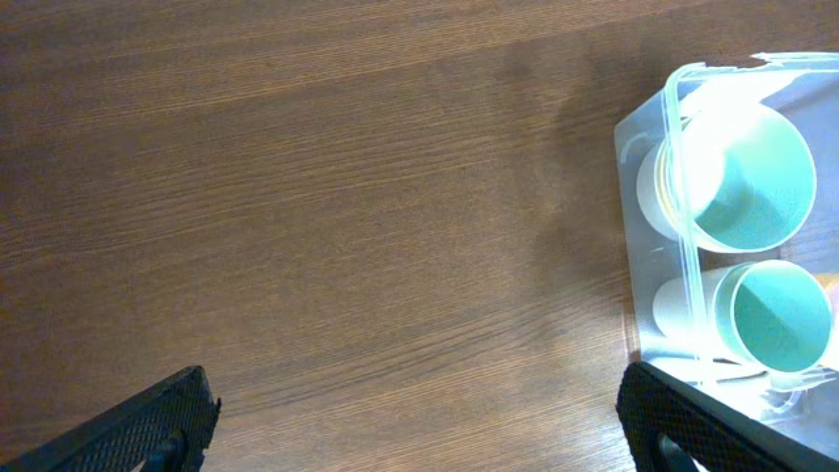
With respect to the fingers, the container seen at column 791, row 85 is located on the right.
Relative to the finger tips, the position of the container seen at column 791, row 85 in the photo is higher.
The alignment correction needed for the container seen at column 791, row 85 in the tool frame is 11.7 in right and 1.3 in up.
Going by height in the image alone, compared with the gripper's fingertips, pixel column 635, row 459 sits lower.
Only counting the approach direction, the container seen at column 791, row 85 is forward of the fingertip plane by 11.4 in.
